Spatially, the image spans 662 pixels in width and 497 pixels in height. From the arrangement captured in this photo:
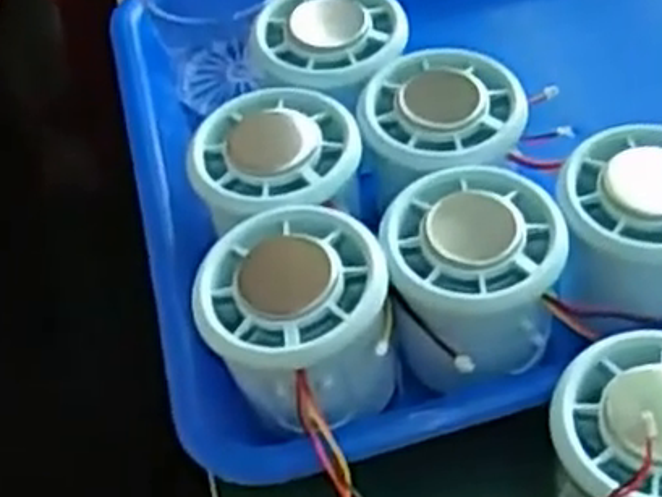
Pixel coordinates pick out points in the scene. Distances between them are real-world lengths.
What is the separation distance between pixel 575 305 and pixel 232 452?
11.1 centimetres

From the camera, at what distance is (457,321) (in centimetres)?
32.2

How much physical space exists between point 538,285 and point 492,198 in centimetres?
3.5

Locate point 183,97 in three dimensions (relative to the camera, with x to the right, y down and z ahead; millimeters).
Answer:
(-61, -63, 466)

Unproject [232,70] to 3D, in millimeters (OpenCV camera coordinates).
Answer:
(-41, -76, 471)

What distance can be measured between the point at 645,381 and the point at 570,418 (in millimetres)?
24

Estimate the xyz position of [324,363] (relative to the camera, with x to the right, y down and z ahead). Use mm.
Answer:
(-1, 33, 318)

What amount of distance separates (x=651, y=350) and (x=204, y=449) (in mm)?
132

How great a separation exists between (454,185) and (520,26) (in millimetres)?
181

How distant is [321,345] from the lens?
0.312 metres

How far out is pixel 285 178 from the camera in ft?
1.164

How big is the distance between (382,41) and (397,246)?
3.64 inches

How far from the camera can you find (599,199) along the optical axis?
0.337 metres

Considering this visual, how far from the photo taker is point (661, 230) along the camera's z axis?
12.91 inches

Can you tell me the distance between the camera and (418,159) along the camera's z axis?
35.5 centimetres

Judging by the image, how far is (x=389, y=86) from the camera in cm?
37.8

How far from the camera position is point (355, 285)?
329mm

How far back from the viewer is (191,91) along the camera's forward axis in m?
0.467
